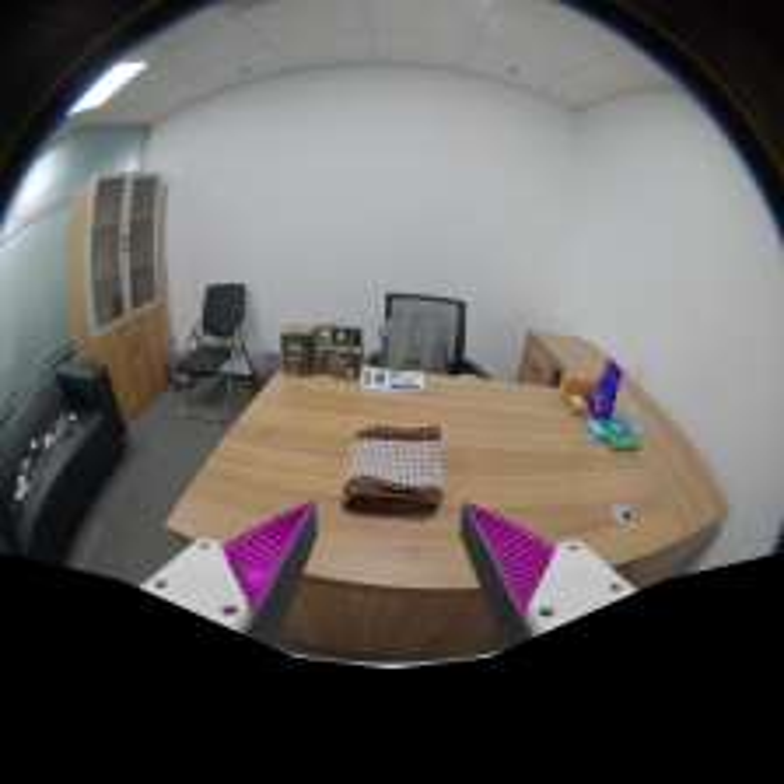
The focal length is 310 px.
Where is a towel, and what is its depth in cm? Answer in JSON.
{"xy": [390, 470], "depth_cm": 55.8}
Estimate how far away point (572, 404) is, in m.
0.88
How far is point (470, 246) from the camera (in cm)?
177.7
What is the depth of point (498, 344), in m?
2.08
